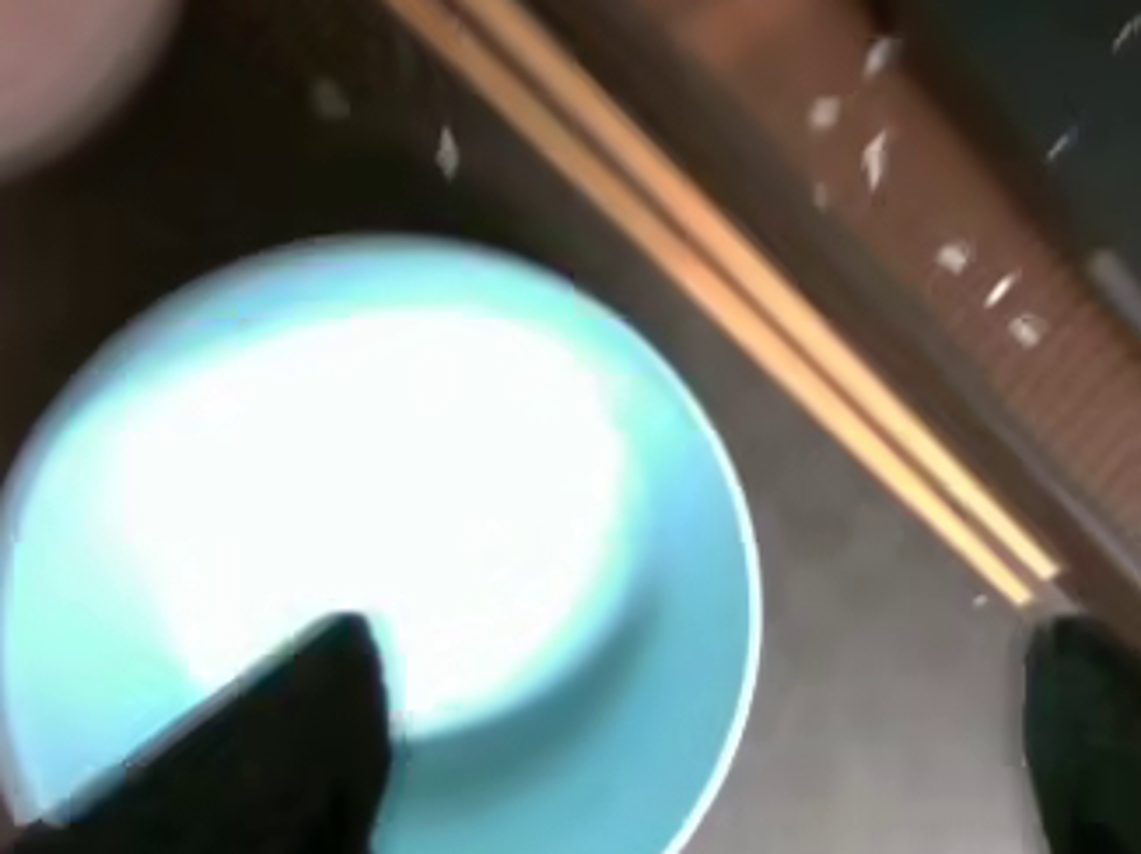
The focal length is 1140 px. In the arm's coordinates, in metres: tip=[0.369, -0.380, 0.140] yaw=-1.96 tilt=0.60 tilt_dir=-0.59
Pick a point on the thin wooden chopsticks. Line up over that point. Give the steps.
Thin wooden chopsticks: pixel (614, 173)
Going straight down, the gripper lands at: (597, 537)
Gap right in the image ~ 0.002 m
Gap up in the image ~ 0.073 m
Image right, in the arm's axes = (cos(yaw), sin(yaw)) = (cos(-1.96), sin(-1.96)) = (-0.379, -0.925)
Image up, in the arm's axes = (-sin(yaw), cos(yaw)) = (0.925, -0.379)
Move = gap right * image right + gap up * image up = 0.002 * (-0.379, -0.925) + 0.073 * (0.925, -0.379) = (0.067, -0.030) m
Target = tip + move = (0.369, -0.380) + (0.067, -0.030) = (0.436, -0.410) m
Length of the move = sqrt(0.067**2 + (-0.030)**2) = 0.073 m
Lined up already (within 0.02 m)? 0.073 >= 0.02, so no
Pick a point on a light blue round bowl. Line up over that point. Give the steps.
Light blue round bowl: pixel (355, 547)
Going straight down, the gripper lands at: (597, 537)
Gap right in the image ~ -0.047 m
Gap up in the image ~ -0.003 m
Image right, in the arm's axes = (cos(yaw), sin(yaw)) = (cos(-1.96), sin(-1.96)) = (-0.379, -0.925)
Image up, in the arm's axes = (-sin(yaw), cos(yaw)) = (0.925, -0.379)
Move = gap right * image right + gap up * image up = -0.047 * (-0.379, -0.925) + (-0.003) * (0.925, -0.379) = (0.015, 0.045) m
Target = tip + move = (0.369, -0.380) + (0.015, 0.045) = (0.384, -0.335) m
Length of the move = sqrt(0.015**2 + 0.045**2) = 0.047 m
Lined up already (within 0.02 m)? 0.047 >= 0.02, so no
